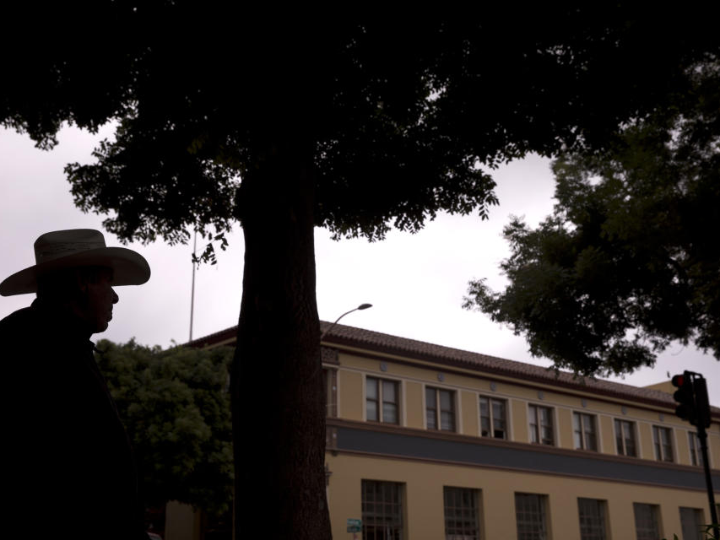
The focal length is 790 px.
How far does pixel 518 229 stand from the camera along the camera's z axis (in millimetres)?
19191

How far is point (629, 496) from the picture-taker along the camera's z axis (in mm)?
37748

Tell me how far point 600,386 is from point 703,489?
9.31 m

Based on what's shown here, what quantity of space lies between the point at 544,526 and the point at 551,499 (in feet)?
3.99

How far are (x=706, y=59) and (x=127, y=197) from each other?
31.5 feet

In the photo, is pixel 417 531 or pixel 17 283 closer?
pixel 17 283

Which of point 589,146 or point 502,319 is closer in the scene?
point 589,146

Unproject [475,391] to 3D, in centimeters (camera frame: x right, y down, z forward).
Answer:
(482, 505, 3308)

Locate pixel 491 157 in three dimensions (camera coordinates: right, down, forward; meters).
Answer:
(1.84, -1.58, 11.09)

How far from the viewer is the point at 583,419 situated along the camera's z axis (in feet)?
123

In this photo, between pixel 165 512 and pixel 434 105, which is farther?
pixel 165 512

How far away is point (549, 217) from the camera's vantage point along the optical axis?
61.7ft

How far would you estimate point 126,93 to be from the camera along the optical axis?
10722 millimetres

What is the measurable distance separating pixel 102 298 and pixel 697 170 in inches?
570

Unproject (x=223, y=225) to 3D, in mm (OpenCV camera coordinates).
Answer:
(-2061, -668, 11889)

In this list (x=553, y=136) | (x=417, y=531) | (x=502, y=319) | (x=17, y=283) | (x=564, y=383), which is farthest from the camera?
(x=564, y=383)

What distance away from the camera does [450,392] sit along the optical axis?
32.4 m

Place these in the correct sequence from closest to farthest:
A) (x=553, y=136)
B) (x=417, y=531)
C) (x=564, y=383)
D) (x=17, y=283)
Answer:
(x=17, y=283)
(x=553, y=136)
(x=417, y=531)
(x=564, y=383)

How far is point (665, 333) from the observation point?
1744 cm

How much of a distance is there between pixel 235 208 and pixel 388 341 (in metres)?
19.8

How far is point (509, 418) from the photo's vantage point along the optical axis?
34.0 m

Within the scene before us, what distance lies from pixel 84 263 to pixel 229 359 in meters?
22.7

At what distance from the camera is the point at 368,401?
29540 mm
